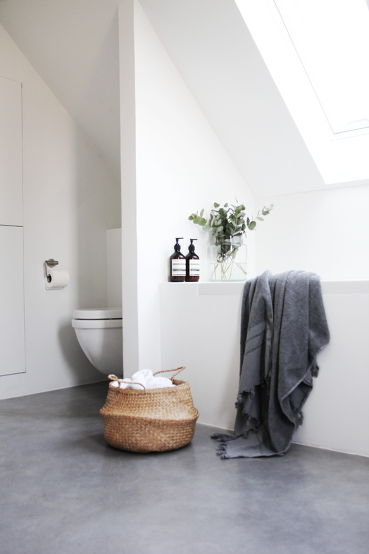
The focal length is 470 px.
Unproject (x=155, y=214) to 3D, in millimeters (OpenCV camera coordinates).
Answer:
(-144, -311, 2334)

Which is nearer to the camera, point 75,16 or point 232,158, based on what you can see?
point 75,16

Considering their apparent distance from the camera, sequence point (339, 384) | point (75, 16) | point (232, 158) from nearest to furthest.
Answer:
point (339, 384), point (75, 16), point (232, 158)

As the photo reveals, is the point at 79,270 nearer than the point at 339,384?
No

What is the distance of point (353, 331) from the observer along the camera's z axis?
1774 mm

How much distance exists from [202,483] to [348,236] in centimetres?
183

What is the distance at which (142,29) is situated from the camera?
2342 mm

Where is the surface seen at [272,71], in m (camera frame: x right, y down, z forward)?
(0.46, -1.06, 2.44)

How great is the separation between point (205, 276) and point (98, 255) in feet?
3.04

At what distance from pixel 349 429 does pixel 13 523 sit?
1200 millimetres

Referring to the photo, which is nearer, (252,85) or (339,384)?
(339,384)

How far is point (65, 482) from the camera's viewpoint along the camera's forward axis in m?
1.55

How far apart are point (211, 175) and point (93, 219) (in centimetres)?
94

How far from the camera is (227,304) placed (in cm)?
212

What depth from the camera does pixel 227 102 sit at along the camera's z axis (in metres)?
2.65

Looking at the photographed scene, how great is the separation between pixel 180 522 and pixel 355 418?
824mm

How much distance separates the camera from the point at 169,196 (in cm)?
244

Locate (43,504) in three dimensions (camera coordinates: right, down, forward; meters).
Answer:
(-0.42, 0.67, 1.39)

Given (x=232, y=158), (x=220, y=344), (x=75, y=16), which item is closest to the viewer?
(x=220, y=344)

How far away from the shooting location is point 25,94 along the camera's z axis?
116 inches

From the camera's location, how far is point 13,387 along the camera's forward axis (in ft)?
9.23

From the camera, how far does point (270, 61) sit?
2428mm

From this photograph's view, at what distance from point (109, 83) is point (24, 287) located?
1.32m
